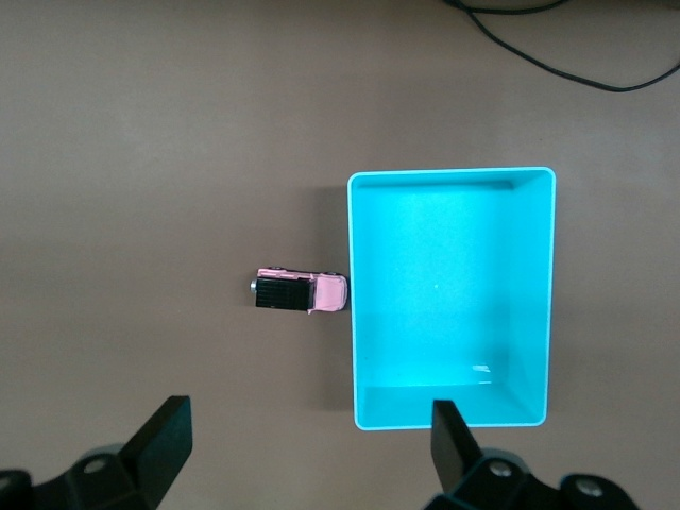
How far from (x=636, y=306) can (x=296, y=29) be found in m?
0.61

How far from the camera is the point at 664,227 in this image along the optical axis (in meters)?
0.57

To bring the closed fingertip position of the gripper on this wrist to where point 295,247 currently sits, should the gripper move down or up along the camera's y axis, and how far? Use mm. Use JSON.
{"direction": "up", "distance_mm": 73}

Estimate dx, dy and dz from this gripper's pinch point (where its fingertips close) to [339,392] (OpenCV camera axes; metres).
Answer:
(0.007, 0.142, 0.445)

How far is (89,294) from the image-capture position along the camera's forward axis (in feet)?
1.95

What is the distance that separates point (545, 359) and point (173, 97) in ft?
1.92

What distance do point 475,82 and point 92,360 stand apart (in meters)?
0.68

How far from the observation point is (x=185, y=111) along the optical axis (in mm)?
560

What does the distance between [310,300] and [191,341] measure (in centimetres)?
19.8

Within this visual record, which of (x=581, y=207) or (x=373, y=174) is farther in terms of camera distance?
(x=581, y=207)

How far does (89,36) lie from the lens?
548 mm

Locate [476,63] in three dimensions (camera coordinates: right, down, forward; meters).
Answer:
(0.180, -0.259, 0.548)

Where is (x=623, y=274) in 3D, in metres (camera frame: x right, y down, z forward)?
(0.401, 0.026, 0.582)

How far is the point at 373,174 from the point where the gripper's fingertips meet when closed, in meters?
0.34

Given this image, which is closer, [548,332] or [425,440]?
[548,332]

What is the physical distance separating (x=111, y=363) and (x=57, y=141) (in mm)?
326

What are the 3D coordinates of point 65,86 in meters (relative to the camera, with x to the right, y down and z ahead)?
(-0.379, -0.233, 0.557)

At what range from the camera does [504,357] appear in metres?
0.60

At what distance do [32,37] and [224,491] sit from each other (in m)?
0.70

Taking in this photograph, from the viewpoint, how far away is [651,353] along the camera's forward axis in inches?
23.44

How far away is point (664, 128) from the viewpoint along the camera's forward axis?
1.823ft

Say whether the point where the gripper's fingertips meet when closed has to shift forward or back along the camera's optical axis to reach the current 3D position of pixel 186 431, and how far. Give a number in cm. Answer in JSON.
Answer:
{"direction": "back", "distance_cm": 1.8}

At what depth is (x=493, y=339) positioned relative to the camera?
23.47 inches

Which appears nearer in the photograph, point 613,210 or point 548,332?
point 548,332

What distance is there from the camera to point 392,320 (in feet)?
1.96
